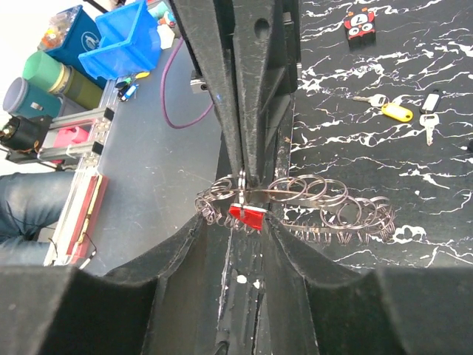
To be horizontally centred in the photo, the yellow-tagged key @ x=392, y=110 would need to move left.
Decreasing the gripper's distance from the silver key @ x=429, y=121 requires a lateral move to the right.
